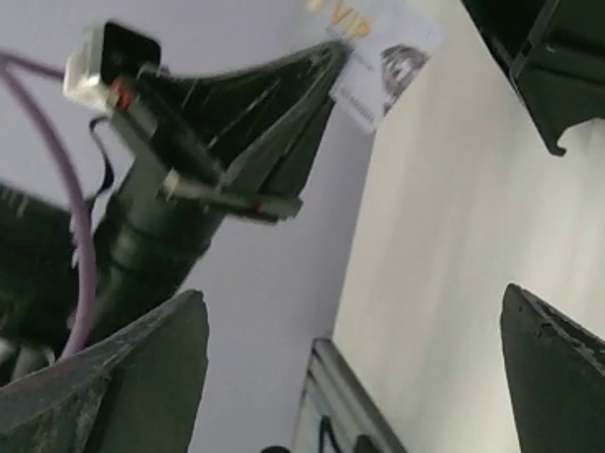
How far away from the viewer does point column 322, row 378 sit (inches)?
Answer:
Approx. 30.5 in
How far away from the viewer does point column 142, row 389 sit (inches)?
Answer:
Approx. 4.2 in
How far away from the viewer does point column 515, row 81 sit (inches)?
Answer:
Approx. 12.5 in
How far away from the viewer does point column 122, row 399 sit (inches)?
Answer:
Approx. 3.9 in
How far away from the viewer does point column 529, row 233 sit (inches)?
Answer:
Approx. 16.3 in
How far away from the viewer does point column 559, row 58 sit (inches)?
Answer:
Approx. 12.1 in
